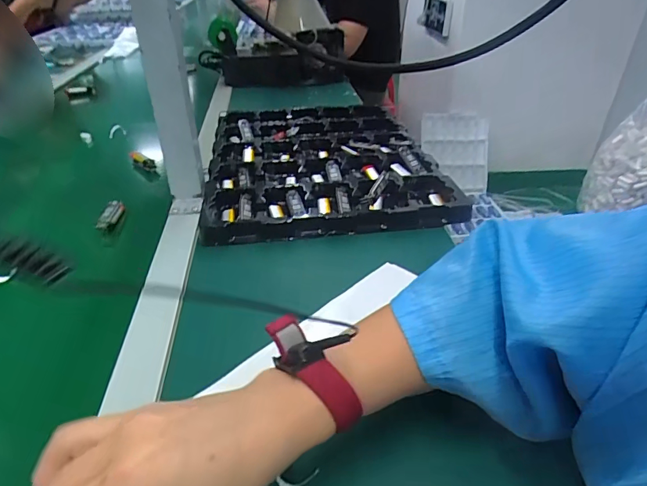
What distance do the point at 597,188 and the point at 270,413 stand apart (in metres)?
1.935

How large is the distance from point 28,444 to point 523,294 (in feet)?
3.285

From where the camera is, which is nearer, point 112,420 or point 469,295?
point 112,420

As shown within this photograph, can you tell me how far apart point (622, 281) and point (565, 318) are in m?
0.033

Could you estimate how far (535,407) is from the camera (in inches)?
10.95

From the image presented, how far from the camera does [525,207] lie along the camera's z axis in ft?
6.900

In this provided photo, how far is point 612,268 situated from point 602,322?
0.097 ft

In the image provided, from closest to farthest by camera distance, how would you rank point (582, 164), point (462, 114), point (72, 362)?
point (72, 362)
point (462, 114)
point (582, 164)

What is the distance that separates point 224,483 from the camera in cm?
21.2

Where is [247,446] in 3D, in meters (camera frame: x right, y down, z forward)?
(-0.038, 0.103, 0.220)

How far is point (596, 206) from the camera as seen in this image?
1796 millimetres

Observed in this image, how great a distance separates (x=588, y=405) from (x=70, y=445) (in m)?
0.279

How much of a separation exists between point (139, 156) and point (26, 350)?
1.469ft

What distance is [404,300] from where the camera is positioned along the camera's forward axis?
0.296 metres

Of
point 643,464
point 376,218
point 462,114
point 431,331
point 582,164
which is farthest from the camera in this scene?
point 582,164

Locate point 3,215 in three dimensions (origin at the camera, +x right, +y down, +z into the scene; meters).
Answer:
(-0.725, -0.063, 0.987)

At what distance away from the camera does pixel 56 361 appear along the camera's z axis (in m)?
0.879

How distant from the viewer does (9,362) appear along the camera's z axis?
81.0 centimetres

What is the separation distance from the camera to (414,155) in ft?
2.136

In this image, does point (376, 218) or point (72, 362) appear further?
point (72, 362)

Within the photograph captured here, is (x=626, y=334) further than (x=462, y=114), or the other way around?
(x=462, y=114)

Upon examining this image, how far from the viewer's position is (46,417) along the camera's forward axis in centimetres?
88.5

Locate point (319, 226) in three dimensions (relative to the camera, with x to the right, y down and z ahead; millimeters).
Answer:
(-4, -19, 511)
